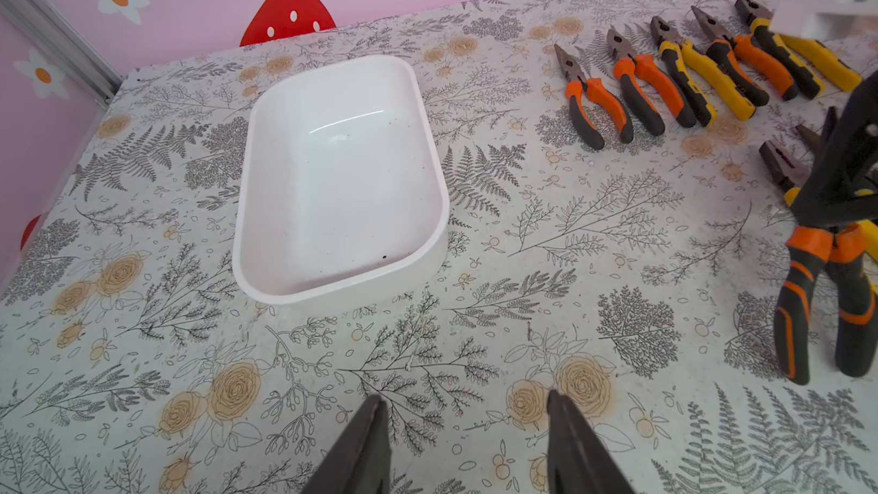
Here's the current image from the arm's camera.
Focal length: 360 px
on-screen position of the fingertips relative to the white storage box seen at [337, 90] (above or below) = Below
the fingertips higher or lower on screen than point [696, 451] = Higher
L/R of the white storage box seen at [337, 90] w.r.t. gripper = Left
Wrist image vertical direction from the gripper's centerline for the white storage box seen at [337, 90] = Up
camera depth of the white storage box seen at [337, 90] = 38.7 cm
